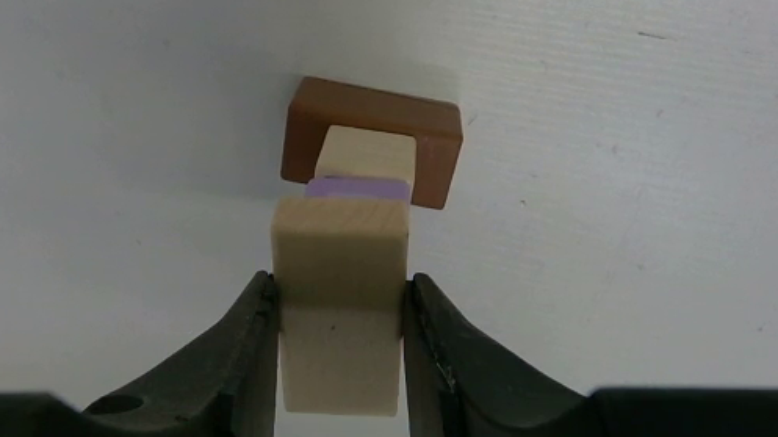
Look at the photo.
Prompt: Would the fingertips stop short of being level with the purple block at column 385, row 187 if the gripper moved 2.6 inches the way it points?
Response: no

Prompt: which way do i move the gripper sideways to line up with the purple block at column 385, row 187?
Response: right

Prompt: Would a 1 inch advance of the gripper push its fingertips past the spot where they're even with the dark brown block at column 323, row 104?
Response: no

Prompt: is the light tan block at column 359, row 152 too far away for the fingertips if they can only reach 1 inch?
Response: yes

